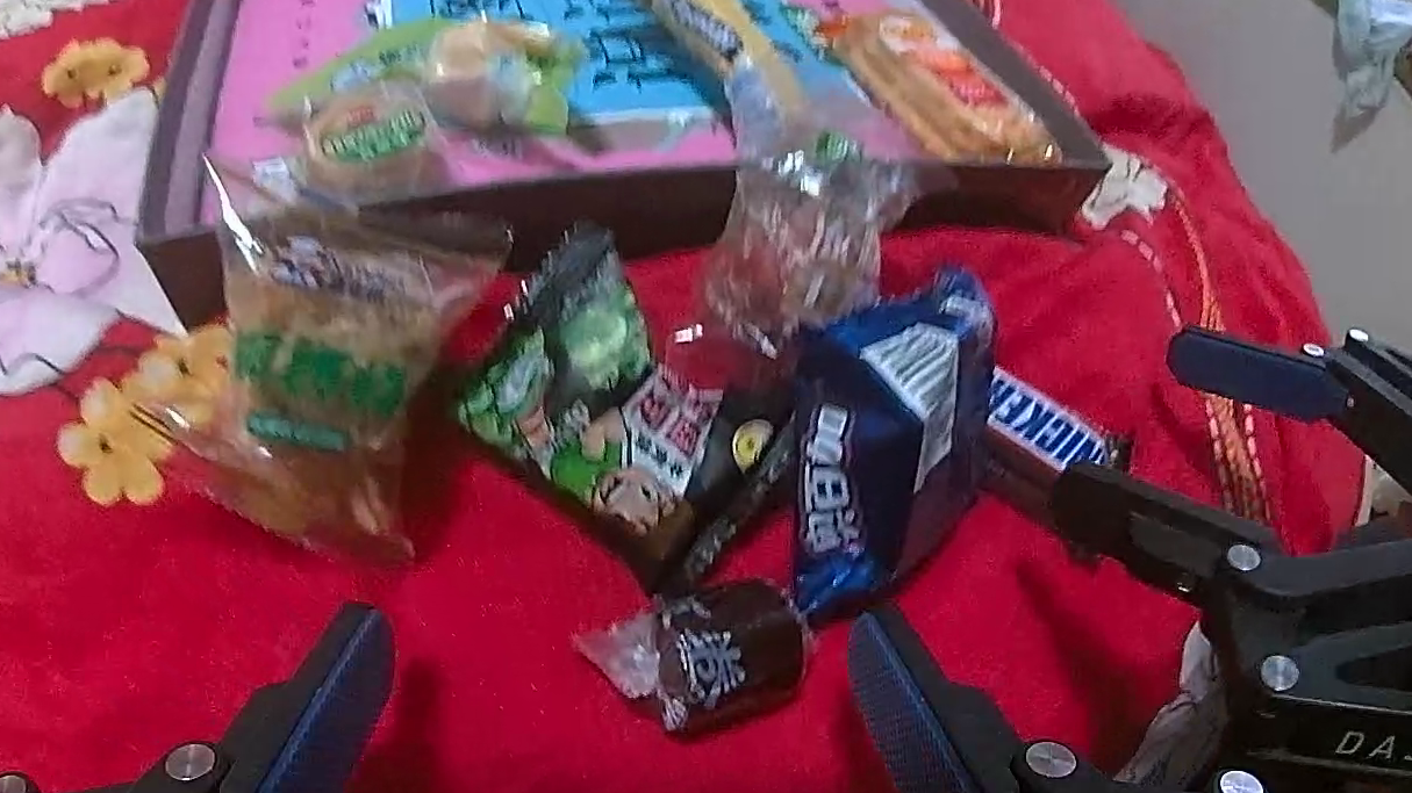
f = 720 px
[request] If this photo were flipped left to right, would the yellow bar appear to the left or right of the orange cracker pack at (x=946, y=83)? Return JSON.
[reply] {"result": "right"}
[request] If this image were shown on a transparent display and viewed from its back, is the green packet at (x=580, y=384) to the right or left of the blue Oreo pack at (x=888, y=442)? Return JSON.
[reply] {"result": "right"}
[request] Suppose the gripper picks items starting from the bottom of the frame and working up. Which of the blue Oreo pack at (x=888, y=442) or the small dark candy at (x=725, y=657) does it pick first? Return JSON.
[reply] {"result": "the small dark candy"}
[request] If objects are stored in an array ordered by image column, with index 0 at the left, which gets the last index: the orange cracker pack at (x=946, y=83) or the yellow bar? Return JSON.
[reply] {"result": "the orange cracker pack"}
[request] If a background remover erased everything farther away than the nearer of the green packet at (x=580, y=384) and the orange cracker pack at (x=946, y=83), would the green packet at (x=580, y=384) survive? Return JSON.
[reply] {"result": "yes"}
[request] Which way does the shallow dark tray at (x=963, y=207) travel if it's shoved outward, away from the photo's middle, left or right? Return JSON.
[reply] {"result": "right"}
